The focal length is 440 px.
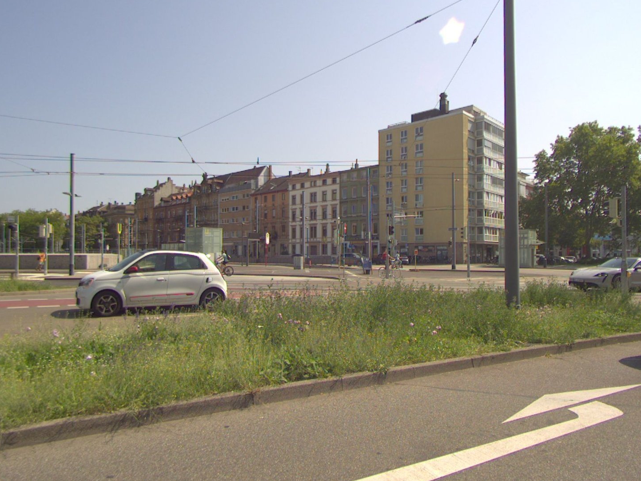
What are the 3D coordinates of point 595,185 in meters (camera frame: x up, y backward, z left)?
(7.45, -63.30, -38.48)

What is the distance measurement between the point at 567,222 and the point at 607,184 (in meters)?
7.37

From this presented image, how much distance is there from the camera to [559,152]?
66.2 metres

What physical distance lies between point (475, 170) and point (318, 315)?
70076mm

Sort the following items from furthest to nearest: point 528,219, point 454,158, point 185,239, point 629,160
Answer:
point 454,158, point 528,219, point 629,160, point 185,239

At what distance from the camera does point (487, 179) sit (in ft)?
240

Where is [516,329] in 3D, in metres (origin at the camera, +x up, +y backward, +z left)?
(-1.33, -6.94, -3.04)

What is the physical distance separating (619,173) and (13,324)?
69640 mm

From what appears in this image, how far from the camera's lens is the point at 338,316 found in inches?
271

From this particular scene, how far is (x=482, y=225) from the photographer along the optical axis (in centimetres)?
7119

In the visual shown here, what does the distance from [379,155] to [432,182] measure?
11.9 m

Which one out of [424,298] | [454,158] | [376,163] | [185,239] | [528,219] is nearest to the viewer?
[424,298]

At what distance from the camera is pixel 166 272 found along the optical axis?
34.5ft

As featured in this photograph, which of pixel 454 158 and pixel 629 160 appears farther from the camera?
pixel 454 158

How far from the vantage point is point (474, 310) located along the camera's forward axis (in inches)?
293

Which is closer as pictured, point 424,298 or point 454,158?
point 424,298

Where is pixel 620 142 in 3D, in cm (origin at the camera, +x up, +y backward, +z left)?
(1337, -6438, -4261)

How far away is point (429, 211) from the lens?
7210 cm

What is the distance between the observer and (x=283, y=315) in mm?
7096

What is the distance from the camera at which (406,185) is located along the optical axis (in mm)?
74971

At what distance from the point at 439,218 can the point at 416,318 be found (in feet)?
218

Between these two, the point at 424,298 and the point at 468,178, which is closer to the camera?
the point at 424,298

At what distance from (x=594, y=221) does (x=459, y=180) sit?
1890 centimetres
